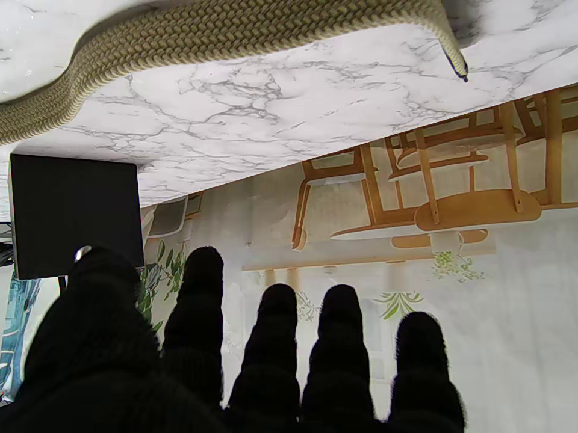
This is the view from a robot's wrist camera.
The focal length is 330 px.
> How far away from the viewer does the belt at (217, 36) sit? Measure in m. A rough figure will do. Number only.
0.19
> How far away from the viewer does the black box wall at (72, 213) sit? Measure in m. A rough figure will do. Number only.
0.38
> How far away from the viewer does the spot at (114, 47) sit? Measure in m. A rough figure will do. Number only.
0.19
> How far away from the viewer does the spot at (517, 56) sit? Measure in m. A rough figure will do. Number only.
0.29
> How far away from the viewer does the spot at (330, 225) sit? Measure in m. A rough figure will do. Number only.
0.68
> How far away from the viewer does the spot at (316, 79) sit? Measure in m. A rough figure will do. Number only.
0.28
